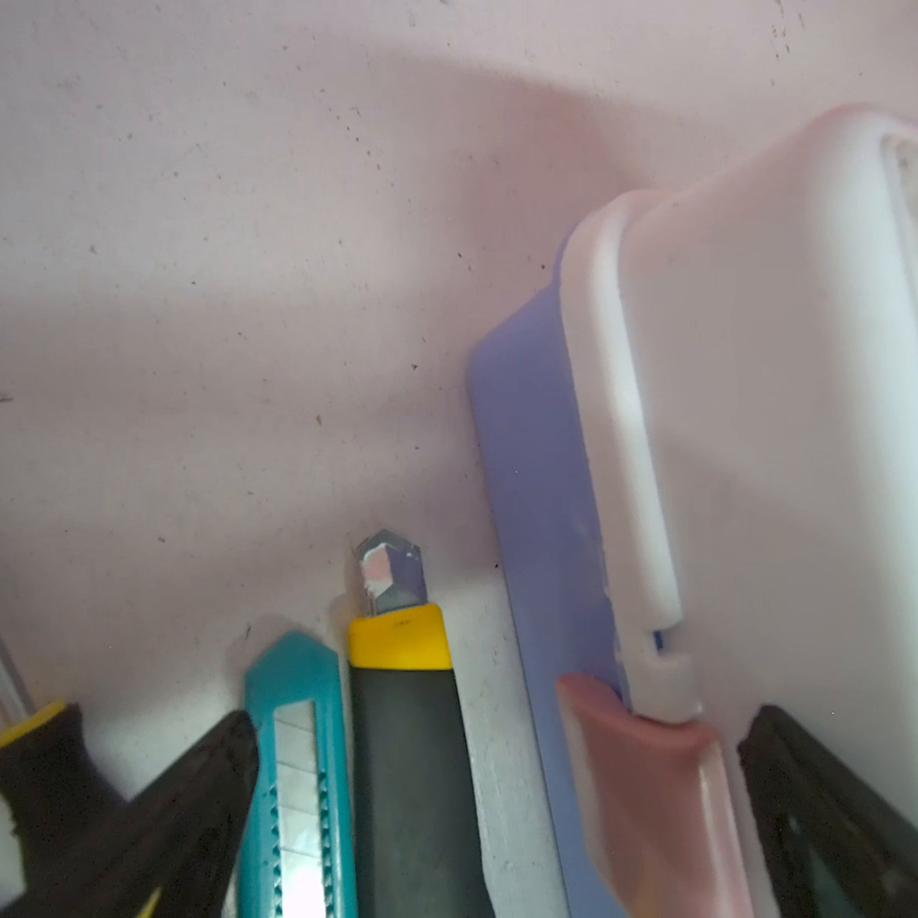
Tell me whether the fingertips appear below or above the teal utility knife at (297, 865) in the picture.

above

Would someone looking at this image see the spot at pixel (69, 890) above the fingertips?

no

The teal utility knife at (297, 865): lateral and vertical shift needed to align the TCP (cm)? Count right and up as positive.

-5.1, -6.1

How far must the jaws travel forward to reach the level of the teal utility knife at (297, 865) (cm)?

1.3

